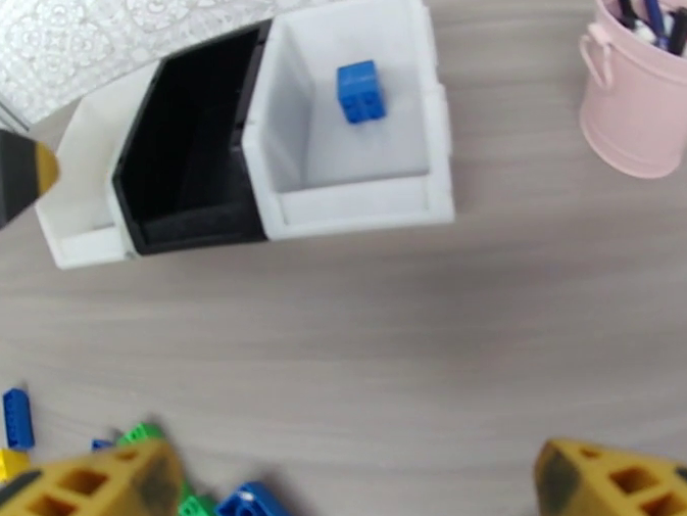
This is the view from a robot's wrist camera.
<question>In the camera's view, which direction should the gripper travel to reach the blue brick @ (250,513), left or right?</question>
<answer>left</answer>
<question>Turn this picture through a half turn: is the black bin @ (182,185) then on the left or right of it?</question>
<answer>right</answer>
